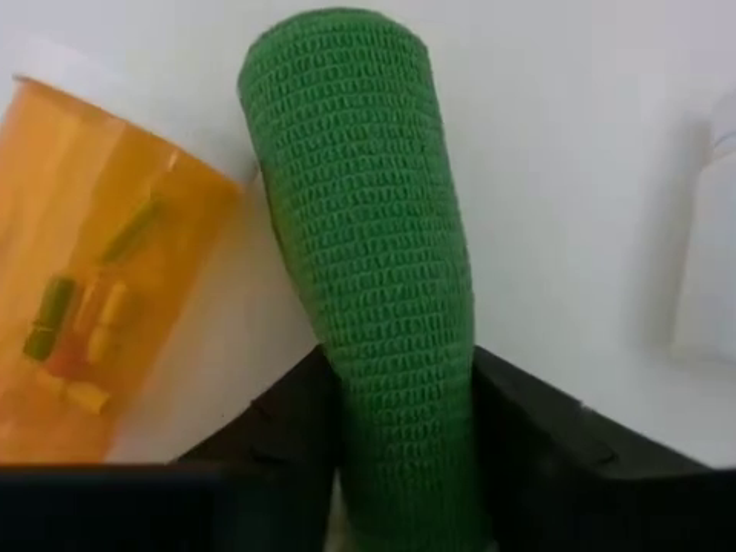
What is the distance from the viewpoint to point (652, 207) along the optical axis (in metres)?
0.142

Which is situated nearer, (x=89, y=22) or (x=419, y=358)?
(x=419, y=358)

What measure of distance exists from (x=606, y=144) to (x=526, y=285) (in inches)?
1.82

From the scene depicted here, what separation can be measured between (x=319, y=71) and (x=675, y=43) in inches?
4.63

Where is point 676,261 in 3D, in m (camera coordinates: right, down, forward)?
(0.086, -0.004, 0.142)

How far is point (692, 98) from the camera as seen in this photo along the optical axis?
0.145m

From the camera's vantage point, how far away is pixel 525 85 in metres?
0.137

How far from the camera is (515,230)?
0.438 ft

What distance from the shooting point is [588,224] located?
13.8 centimetres

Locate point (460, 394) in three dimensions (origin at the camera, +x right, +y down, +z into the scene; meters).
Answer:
(0.016, 0.020, 0.084)

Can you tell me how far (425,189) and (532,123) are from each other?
0.066 m

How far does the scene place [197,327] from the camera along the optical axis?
11.8cm

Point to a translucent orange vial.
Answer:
(49, 276)

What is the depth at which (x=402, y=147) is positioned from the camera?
8.6 centimetres

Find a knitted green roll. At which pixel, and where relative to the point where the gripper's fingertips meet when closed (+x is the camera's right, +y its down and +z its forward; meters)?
(370, 262), offset (-0.006, -0.021, -0.027)

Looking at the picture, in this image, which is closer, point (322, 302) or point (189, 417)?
point (322, 302)

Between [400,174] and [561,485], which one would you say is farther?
[400,174]

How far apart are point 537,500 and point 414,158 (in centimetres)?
5.6

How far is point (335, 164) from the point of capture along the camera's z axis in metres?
0.083
